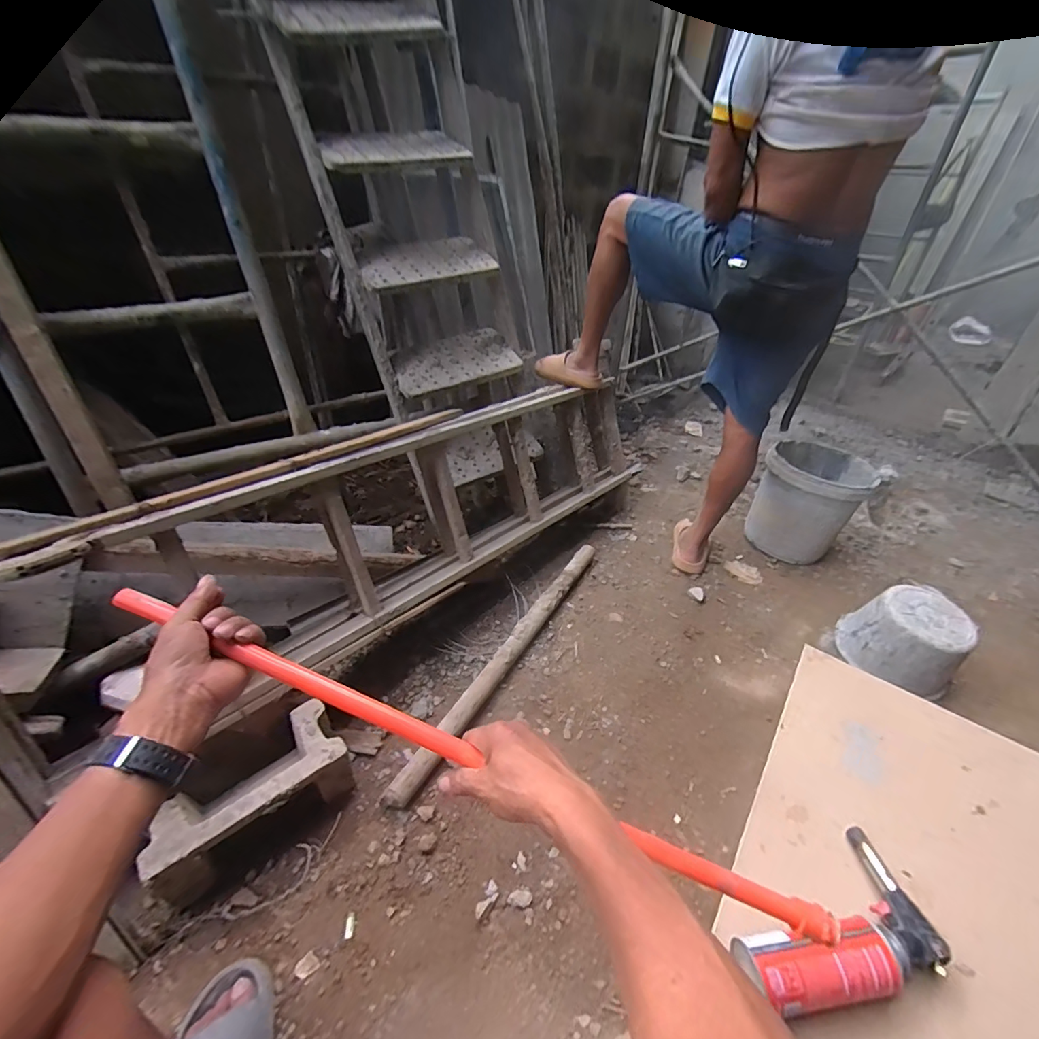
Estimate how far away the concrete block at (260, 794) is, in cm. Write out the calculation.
Edges: (140, 880), (342, 738)
Real size ≈ 43.4 cm
Size in the image = √((342 - 140)² + (880 - 738)²) = 247 px
Focal length ≈ 460 px
Depth = focal length × real size / size in the image = 460 × 43.4 / 247 = 80.8 cm
